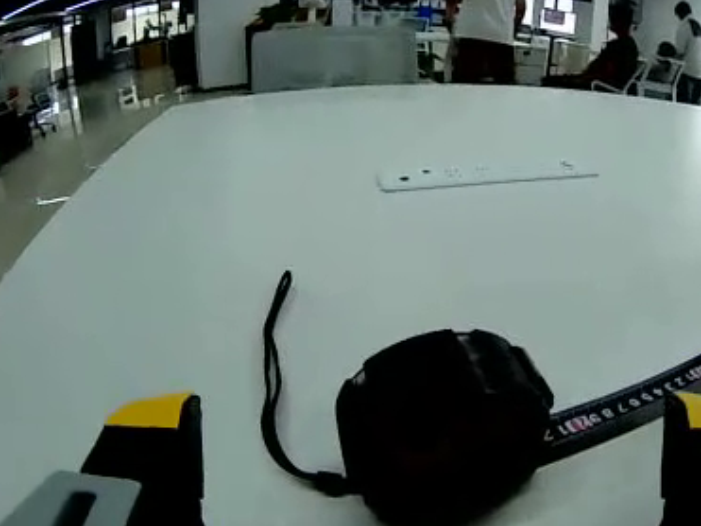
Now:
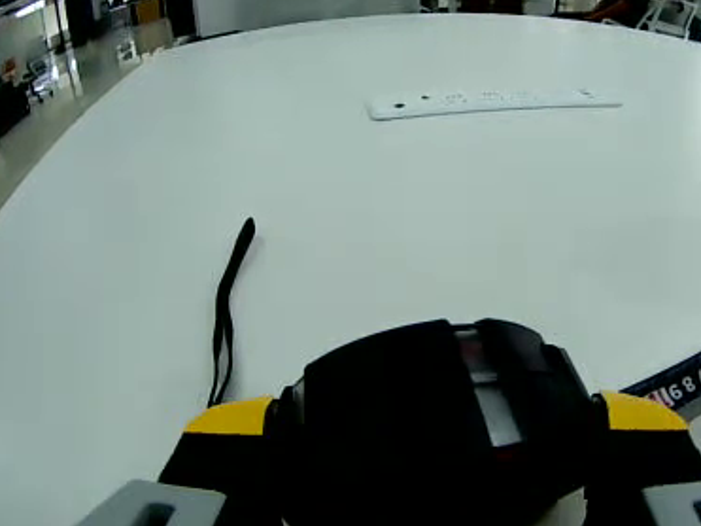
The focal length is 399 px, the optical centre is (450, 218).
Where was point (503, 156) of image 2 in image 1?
[497, 224]
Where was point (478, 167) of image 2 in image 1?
[476, 234]
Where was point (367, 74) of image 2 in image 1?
[375, 146]
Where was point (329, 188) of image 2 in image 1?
[351, 249]
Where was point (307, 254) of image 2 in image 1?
[337, 303]
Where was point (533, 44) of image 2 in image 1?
[525, 115]
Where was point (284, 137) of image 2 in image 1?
[306, 202]
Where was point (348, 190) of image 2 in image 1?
[367, 251]
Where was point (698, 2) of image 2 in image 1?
[685, 59]
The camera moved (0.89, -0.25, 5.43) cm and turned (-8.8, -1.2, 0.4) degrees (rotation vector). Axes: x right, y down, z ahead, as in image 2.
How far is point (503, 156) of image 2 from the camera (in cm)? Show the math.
Match in image 1: (497, 224)
Lens distortion: small
With the camera's turn undone = (497, 224) rotated by (8.8, 1.2, -0.4) degrees = (506, 162)
Parallax in y = 162 - 156 = 6 px, too small to triangulate
Estimated depth ≈ 31.6 cm
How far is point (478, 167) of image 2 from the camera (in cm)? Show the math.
Match in image 1: (476, 234)
Lens distortion: small
With the camera's turn undone = (476, 234) rotated by (8.8, 1.2, -0.4) degrees = (484, 172)
Parallax in x = 484 - 478 = 6 px, too small to triangulate
Estimated depth ≈ 29.9 cm
